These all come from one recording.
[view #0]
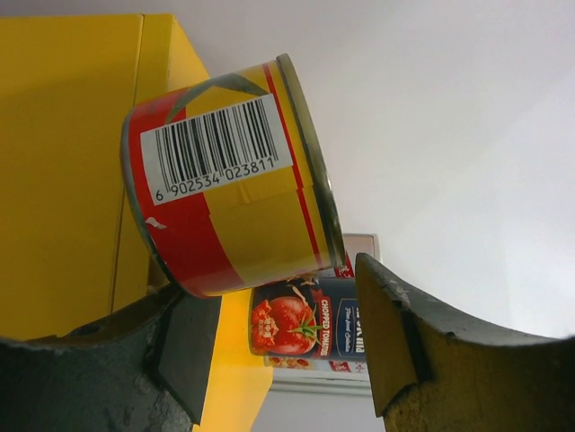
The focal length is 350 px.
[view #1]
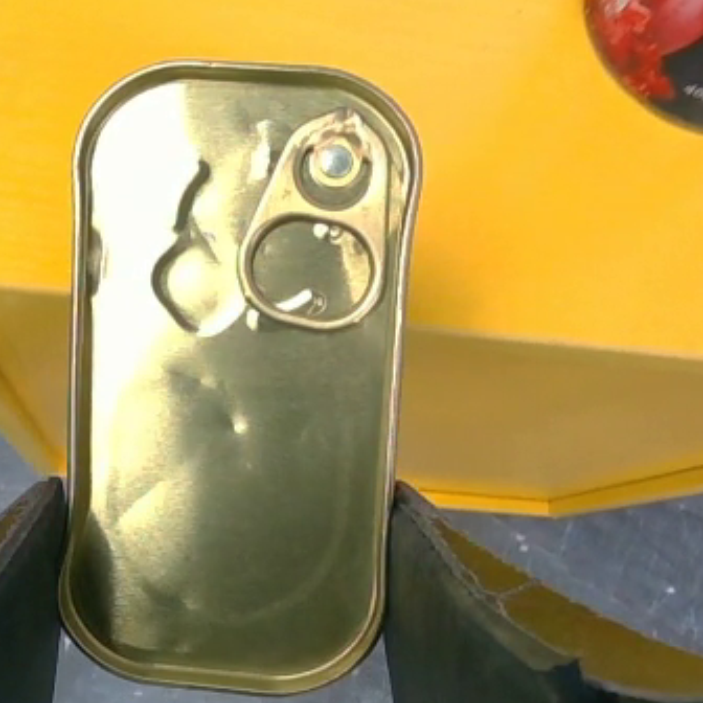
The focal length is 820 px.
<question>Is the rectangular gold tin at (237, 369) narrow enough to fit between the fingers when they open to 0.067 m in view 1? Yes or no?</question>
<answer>yes</answer>
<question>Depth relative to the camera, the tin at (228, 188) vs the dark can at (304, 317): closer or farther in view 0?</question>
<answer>closer</answer>
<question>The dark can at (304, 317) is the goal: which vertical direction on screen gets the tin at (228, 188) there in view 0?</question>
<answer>down</answer>
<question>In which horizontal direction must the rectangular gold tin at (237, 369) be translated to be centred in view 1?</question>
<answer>right</answer>
